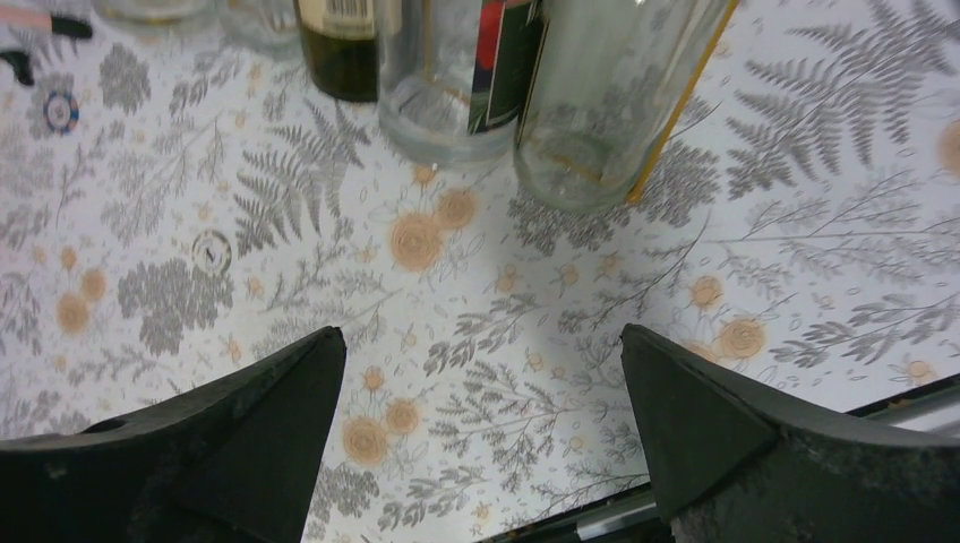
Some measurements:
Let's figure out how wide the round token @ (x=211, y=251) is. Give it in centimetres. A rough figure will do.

4 centimetres

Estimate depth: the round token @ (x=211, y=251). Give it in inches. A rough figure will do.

17 inches

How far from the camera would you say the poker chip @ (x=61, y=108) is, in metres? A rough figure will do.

0.45 metres

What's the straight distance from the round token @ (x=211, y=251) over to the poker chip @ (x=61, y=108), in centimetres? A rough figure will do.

21 centimetres

